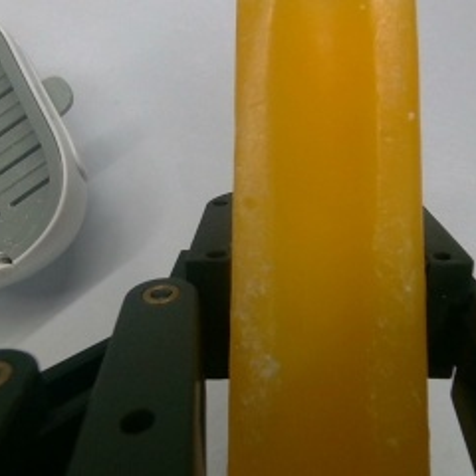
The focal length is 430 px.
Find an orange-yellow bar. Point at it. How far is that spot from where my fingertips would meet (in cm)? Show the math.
Where the fingertips would meet: at (302, 219), depth: about 10.8 cm
Orange-yellow bar: at (328, 340), depth: about 7.1 cm
Ahead = object depth - fingertip depth = 7.1 - 10.8 = -3.7 cm
Right of the fingertips: about 0.3 cm
Down from the fingertips: about 2.1 cm
Total distance = sqrt(ahead^2 + right^2 + down^2) = sqrt((-3.7)^2 + 0.3^2 + 2.1^2) = 4.3 cm
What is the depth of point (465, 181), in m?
0.240
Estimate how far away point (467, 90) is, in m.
0.257
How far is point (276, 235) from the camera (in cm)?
7.3
